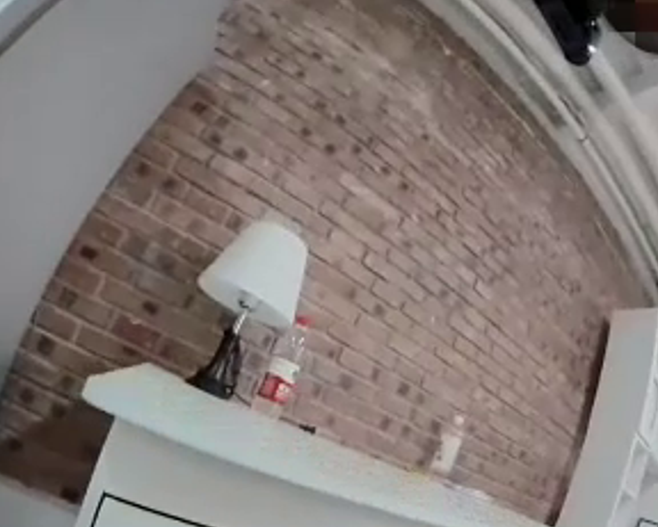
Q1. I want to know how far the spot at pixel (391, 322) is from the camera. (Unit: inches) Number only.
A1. 39.3

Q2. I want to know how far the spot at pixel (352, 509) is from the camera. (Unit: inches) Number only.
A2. 11.3

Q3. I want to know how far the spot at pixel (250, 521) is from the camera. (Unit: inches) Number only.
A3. 9.7

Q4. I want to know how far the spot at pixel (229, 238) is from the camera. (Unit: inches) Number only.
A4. 33.8

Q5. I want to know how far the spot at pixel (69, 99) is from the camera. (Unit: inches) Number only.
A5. 16.4

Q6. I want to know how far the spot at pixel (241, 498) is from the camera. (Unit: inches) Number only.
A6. 9.8

